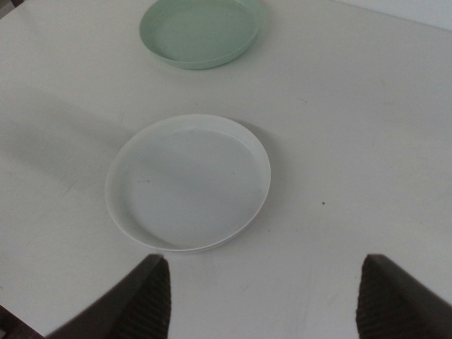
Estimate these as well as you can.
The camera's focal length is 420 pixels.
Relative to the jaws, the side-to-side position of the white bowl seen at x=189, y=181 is 0.067 m to the left.
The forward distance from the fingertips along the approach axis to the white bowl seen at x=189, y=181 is 0.356 m.
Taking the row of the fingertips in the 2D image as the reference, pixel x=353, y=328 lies below it.
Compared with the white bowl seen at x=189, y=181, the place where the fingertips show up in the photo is lower.
